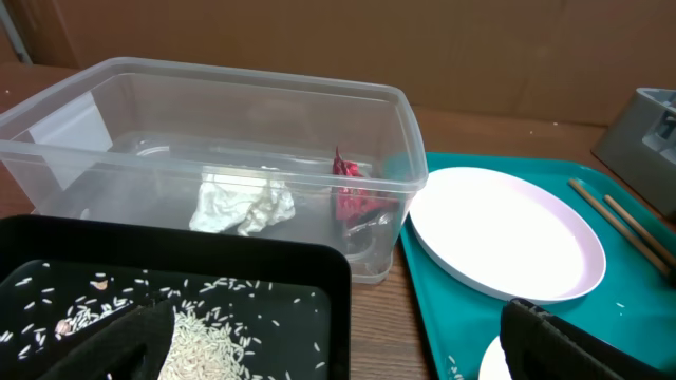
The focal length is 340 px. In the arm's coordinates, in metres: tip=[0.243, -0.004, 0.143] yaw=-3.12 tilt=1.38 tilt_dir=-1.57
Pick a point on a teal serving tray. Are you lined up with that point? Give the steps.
Teal serving tray: at (625, 312)
Spot straight below the gripper: below the picture
Error right in the picture: about 0.269 m
Error up in the picture: about 0.116 m
Picture right, in the arm's axes = (cos(yaw), sin(yaw)) = (cos(-3.12), sin(-3.12)) = (-1.000, -0.022)
Picture up, in the arm's axes = (-sin(yaw), cos(yaw)) = (0.022, -1.000)
Move = error right * picture right + error up * picture up = 0.269 * (-1.000, -0.022) + 0.116 * (0.022, -1.000) = (-0.266, -0.122) m
Goal = tip + move = (0.243, -0.004) + (-0.266, -0.122) = (-0.023, -0.126) m
Distance to move = sqrt((-0.266)^2 + (-0.122)^2) = 0.293 m
Lined up (within 0.02 m)? 0.293 >= 0.02, so no
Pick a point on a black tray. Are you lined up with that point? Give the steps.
Black tray: at (158, 254)
Spot straight below the gripper: below the picture
Error right in the picture: about -0.126 m
Error up in the picture: about 0.128 m
Picture right, in the arm's axes = (cos(yaw), sin(yaw)) = (cos(-3.12), sin(-3.12)) = (-1.000, -0.022)
Picture up, in the arm's axes = (-sin(yaw), cos(yaw)) = (0.022, -1.000)
Move = error right * picture right + error up * picture up = -0.126 * (-1.000, -0.022) + 0.128 * (0.022, -1.000) = (0.129, -0.125) m
Goal = tip + move = (0.243, -0.004) + (0.129, -0.125) = (0.372, -0.129) m
Distance to move = sqrt(0.129^2 + (-0.125)^2) = 0.180 m
Lined up (within 0.02 m)? 0.180 >= 0.02, so no
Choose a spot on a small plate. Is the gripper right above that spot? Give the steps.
Small plate: at (501, 233)
Spot straight below the gripper: below the picture
Error right in the picture: about 0.186 m
Error up in the picture: about 0.199 m
Picture right, in the arm's axes = (cos(yaw), sin(yaw)) = (cos(-3.12), sin(-3.12)) = (-1.000, -0.022)
Picture up, in the arm's axes = (-sin(yaw), cos(yaw)) = (0.022, -1.000)
Move = error right * picture right + error up * picture up = 0.186 * (-1.000, -0.022) + 0.199 * (0.022, -1.000) = (-0.182, -0.203) m
Goal = tip + move = (0.243, -0.004) + (-0.182, -0.203) = (0.061, -0.207) m
Distance to move = sqrt((-0.182)^2 + (-0.203)^2) = 0.273 m
Lined up (within 0.02 m)? 0.273 >= 0.02, so no
